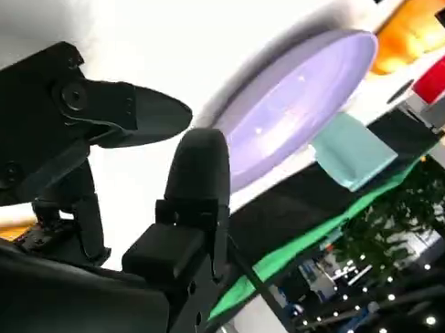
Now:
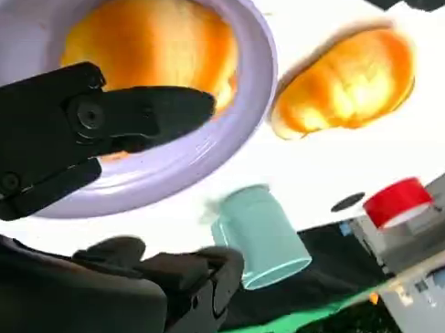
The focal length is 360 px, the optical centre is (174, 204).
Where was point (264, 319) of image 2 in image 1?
[341, 209]
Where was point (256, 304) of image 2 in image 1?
[330, 198]
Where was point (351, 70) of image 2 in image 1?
[421, 25]
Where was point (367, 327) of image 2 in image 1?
[417, 184]
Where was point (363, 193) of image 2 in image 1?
[412, 80]
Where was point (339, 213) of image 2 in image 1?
[393, 102]
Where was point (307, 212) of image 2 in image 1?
[369, 113]
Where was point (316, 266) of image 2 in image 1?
hidden
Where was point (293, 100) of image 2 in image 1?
[379, 57]
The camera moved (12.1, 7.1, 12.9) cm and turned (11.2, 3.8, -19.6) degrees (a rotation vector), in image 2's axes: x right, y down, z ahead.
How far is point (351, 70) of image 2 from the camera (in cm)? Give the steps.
In image 1: (421, 25)
Lens distortion: small
Corrected for the turn = (421, 25) rotated by (-11.2, -3.8, 19.6) degrees = (406, 189)
Shift in y = 189 - 70 = 119 px
Pixels from centre = 189 - 204 = -15 px
Depth = (focal length × move down - pixels from centre × move ahead) / shift = (360 × 7.1 - (-15) × 12.9) / 119 = (2556 - (-193.5)) / 119 = 2749.5 / 119 = 23.1 cm
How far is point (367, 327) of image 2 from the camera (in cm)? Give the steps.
In image 1: (417, 184)
Lens distortion: small
Corrected for the turn = (417, 184) rotated by (-11.2, -3.8, 19.6) degrees = (372, 331)
Shift in x = 372 - 367 = 5 px, too small to triangulate
Depth by eye ≈ 388.9 cm
